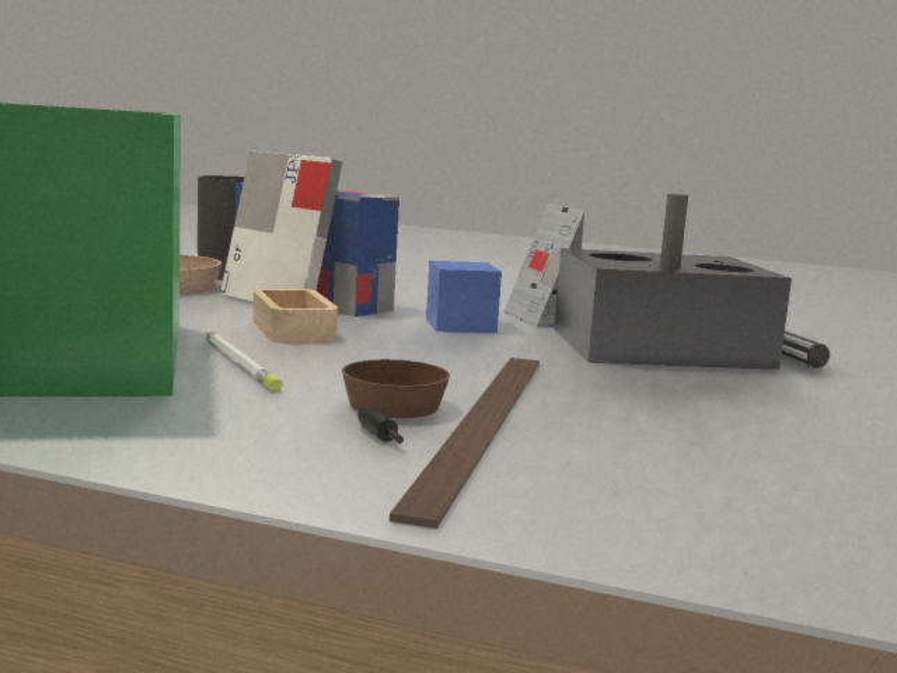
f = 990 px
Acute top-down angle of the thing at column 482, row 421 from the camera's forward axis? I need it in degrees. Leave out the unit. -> 12
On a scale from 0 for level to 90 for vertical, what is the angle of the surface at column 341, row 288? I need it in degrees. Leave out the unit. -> 90
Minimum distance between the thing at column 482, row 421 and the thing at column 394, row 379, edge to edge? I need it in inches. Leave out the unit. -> 0.6
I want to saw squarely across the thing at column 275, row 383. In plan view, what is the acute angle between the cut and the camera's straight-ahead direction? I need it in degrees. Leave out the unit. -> 61
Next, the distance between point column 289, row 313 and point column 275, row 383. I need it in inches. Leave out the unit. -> 4.6
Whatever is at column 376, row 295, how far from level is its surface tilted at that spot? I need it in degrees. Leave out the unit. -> 90
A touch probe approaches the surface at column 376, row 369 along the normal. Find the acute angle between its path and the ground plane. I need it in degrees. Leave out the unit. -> 14
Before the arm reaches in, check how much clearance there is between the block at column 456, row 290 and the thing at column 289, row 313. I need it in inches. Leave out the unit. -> 3.0
